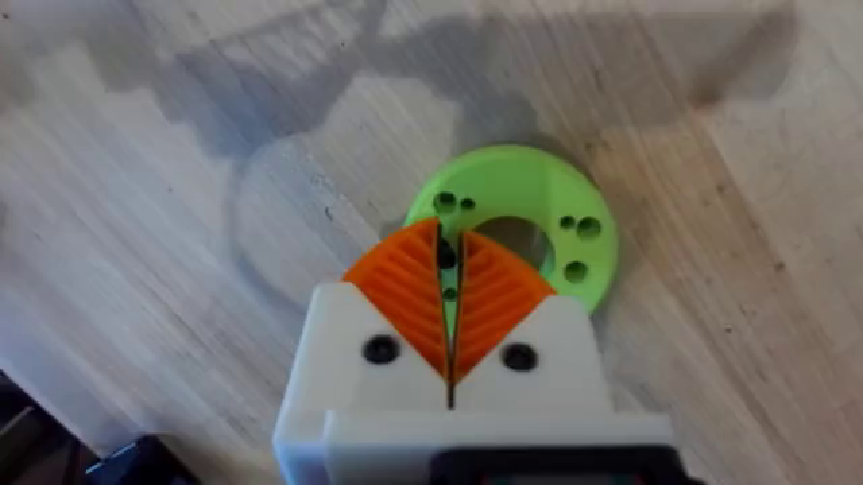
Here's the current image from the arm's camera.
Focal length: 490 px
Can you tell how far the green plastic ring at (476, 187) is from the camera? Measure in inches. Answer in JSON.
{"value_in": 7.2}
